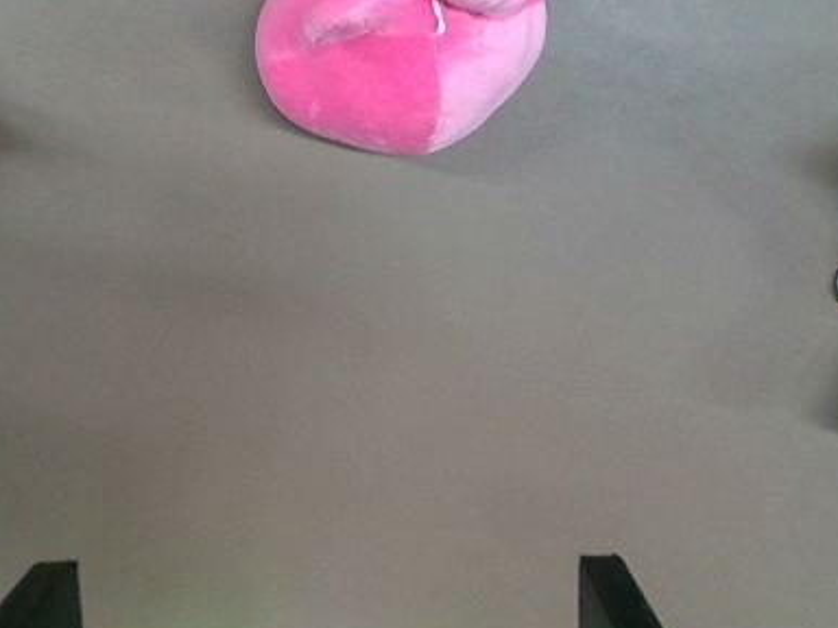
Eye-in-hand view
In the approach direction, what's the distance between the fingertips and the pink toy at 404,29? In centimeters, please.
34
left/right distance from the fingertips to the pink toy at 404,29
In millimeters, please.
right: 24
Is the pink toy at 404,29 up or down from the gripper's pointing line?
up
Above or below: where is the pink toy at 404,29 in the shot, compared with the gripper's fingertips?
above
